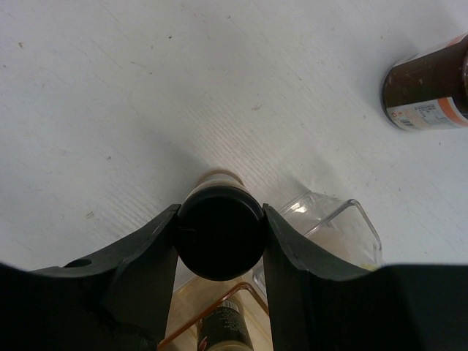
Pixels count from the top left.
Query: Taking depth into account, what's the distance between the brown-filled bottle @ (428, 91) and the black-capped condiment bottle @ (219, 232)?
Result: approx. 17.3 centimeters
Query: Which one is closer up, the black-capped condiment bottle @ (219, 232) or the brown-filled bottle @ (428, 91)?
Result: the black-capped condiment bottle
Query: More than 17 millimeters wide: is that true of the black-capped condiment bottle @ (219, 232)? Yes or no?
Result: yes
